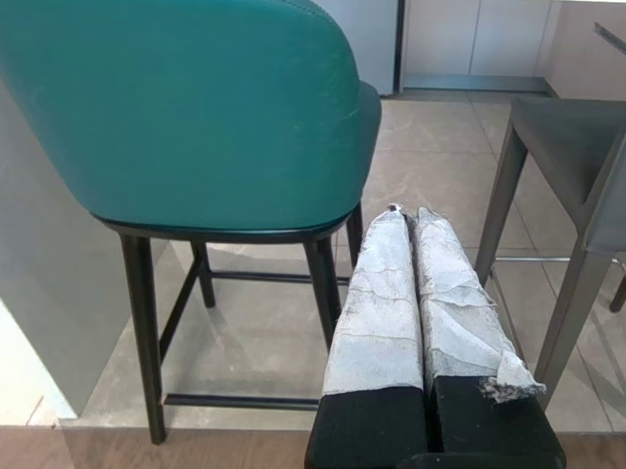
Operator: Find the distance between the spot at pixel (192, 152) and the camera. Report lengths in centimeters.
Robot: Maybe 51.5 cm.
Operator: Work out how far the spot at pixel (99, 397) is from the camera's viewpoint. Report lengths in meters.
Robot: 1.056 m or so.
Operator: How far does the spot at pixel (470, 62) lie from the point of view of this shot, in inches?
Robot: Approximately 87.9 in.
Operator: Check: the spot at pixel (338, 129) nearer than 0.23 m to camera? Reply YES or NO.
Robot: NO.
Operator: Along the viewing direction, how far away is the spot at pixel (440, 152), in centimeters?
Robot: The depth is 188.5 cm.
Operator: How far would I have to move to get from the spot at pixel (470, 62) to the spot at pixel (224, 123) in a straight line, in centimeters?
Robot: It comes to 206.5 cm.
